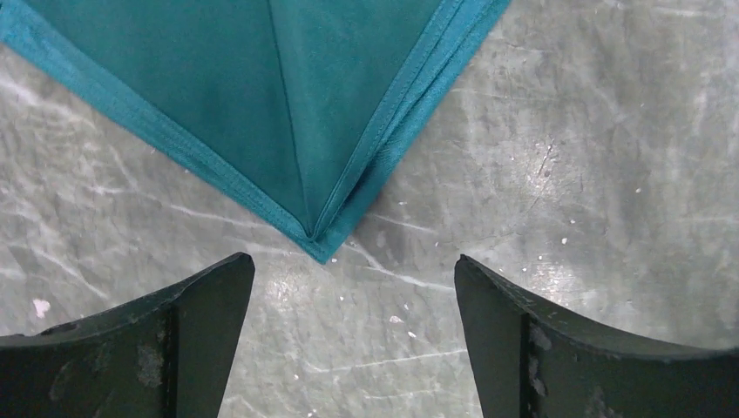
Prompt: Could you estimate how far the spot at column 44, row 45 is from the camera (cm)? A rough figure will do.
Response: That's 20cm.

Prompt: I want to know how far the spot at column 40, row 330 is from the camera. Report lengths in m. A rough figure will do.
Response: That's 0.24m.

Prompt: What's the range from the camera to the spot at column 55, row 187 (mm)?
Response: Approximately 220mm.

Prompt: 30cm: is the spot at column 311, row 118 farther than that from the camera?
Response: nope

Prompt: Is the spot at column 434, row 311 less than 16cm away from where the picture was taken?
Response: nope

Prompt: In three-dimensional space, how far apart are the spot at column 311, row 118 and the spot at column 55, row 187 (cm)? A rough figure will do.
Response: Roughly 16cm in a straight line.

